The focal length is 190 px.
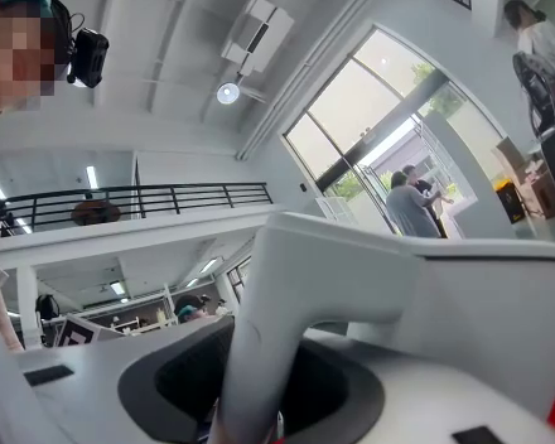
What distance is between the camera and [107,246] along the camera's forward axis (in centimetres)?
232.6

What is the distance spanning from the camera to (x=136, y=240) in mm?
2665

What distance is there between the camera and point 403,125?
333.3 centimetres

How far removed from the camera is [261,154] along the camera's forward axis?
17.483ft

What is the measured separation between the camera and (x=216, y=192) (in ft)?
14.256

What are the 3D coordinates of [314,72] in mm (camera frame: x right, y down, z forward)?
(960, -3543, 3824)

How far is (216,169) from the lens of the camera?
4.663 m

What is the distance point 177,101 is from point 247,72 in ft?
6.576

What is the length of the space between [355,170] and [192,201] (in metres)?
3.725

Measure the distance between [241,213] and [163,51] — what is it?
162.92 inches

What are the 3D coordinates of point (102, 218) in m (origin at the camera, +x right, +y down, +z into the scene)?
(-3.162, -0.041, 2.646)

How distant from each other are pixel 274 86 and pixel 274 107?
0.666 m

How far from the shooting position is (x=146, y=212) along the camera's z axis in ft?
10.875

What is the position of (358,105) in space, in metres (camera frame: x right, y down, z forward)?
(1.875, -2.594, 3.749)

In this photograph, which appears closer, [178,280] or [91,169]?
[91,169]

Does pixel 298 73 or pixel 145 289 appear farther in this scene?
pixel 145 289

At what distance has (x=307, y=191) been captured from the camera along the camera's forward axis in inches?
179.37

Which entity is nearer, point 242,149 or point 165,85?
point 165,85

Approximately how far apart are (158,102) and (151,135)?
87.9 centimetres

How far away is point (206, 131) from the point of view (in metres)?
4.922

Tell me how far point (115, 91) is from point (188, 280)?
6163 mm
